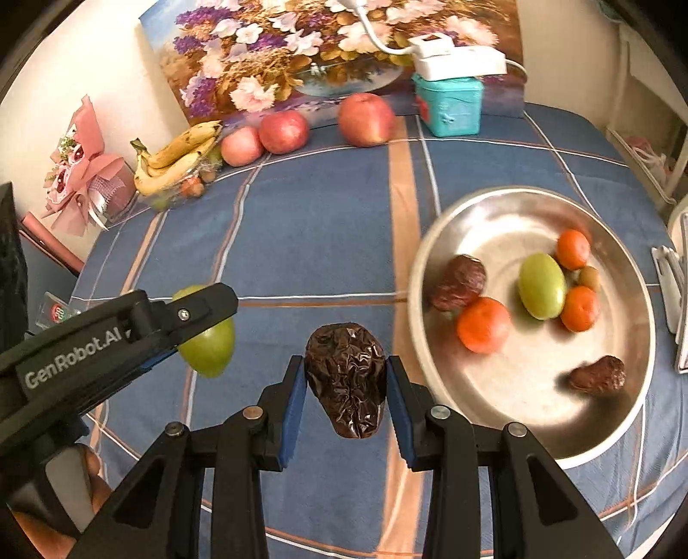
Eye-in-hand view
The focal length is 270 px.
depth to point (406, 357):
190 mm
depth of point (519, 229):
205 mm
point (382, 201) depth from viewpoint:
255 mm
